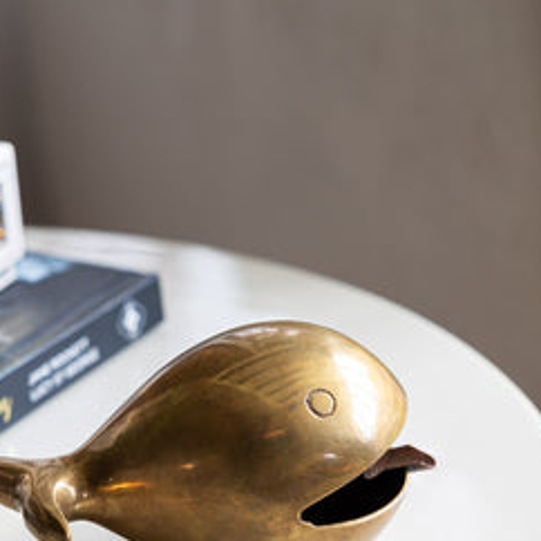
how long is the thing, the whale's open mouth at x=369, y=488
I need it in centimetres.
approximately 5.9 centimetres
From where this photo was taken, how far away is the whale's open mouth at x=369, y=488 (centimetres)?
approximately 90.3 centimetres
